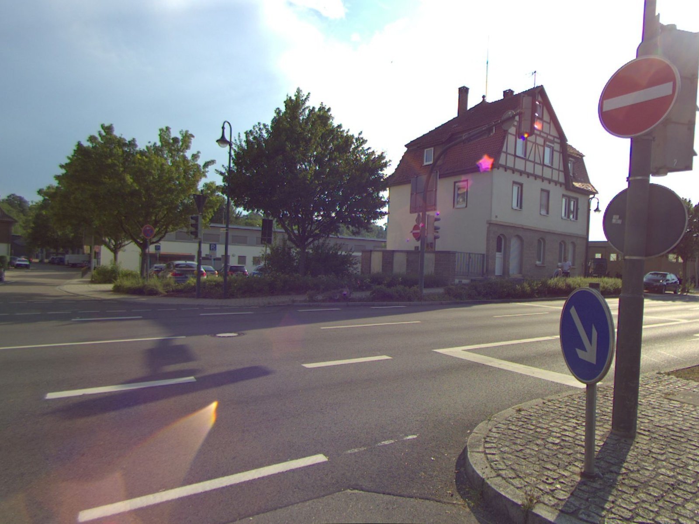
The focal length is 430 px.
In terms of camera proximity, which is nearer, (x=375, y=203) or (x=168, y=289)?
(x=168, y=289)

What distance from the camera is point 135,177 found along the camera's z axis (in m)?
20.8

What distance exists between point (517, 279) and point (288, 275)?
35.7ft

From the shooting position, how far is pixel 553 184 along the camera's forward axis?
27.2m

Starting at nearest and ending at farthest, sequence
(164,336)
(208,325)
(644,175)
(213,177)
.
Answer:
(644,175), (164,336), (208,325), (213,177)

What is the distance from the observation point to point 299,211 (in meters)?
20.2

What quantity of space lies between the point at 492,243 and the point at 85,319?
19640 mm

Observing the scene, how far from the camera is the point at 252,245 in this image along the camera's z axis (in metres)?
48.5

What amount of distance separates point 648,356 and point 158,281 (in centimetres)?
1914

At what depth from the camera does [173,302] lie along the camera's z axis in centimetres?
1478

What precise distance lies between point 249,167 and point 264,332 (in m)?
11.3

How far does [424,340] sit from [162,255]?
34148 mm

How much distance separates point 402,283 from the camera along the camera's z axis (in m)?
17.7

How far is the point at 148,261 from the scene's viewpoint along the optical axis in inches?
1459

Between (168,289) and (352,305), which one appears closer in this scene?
(352,305)

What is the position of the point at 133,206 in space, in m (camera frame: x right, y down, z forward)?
(-9.74, -2.43, 20.11)

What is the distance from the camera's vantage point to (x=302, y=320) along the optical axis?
35.7ft

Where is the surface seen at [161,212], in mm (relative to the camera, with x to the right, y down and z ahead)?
(-9409, -2421, 22270)

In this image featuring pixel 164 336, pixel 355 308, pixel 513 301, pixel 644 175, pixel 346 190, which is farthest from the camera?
pixel 346 190

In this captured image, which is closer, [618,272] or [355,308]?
[618,272]

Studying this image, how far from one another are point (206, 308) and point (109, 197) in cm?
976

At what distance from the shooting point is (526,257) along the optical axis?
25829mm

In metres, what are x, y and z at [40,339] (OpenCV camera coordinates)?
(-5.52, 1.33, 8.03)
